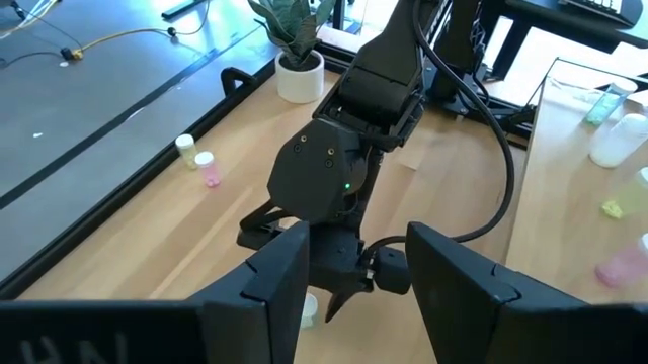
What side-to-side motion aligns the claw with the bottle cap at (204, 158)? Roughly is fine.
20 centimetres to the left.
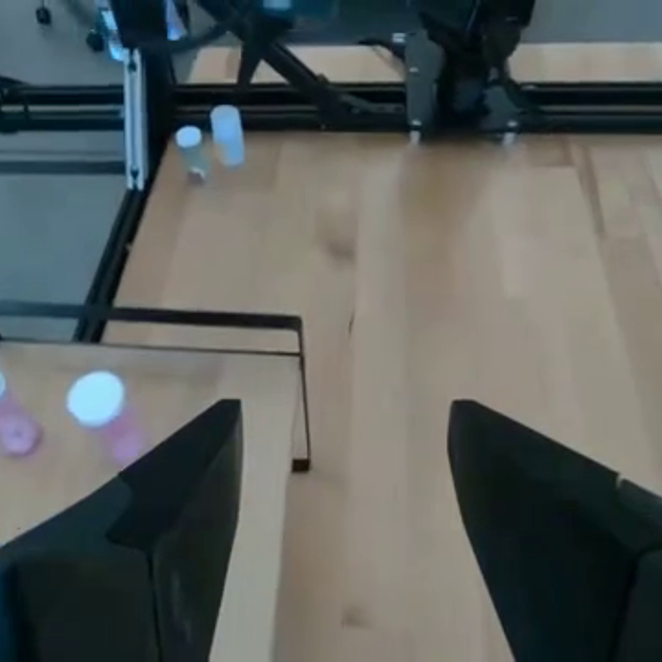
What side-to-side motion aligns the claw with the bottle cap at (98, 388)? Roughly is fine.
10 centimetres to the left.
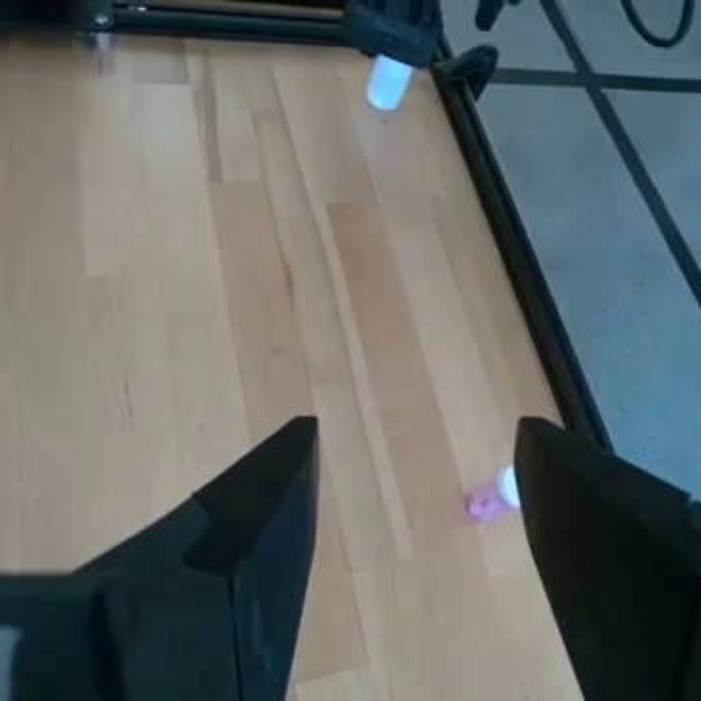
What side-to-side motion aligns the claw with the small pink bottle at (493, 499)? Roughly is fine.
9 centimetres to the right.
